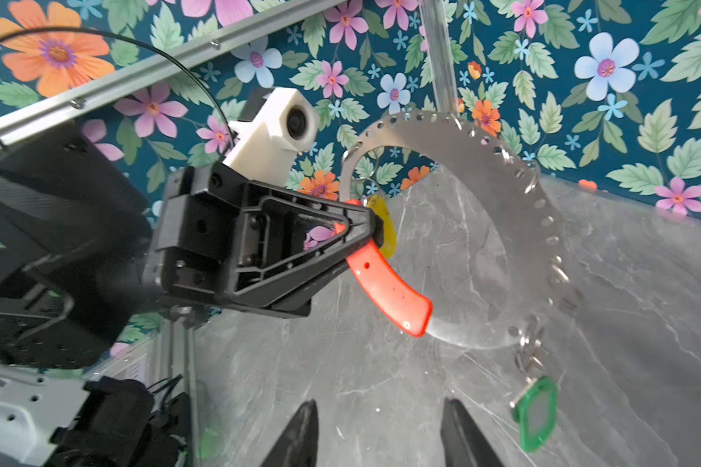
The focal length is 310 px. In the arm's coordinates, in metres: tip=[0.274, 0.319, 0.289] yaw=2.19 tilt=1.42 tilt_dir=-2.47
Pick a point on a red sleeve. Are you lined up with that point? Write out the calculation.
Red sleeve: pixel (386, 282)
Going straight down, the gripper lands: below the picture
Gap right in the picture ≈ 0.004 m
Gap up in the picture ≈ 0.060 m
Picture right, in the arm's axes = (cos(yaw), sin(yaw)) = (cos(2.19), sin(2.19)) = (-0.580, 0.814)
Picture up, in the arm's axes = (-sin(yaw), cos(yaw)) = (-0.814, -0.580)
Move = gap right × picture right + gap up × picture up = 0.004 × (-0.580, 0.814) + 0.060 × (-0.814, -0.580) = (-0.051, -0.032) m
Goal = tip + move = (0.274, 0.319) + (-0.051, -0.032) = (0.223, 0.287) m
Length of the move = √((-0.051)² + (-0.032)²) = 0.060 m
Lined up (within 0.02 m)? 0.060 ≥ 0.02, so no
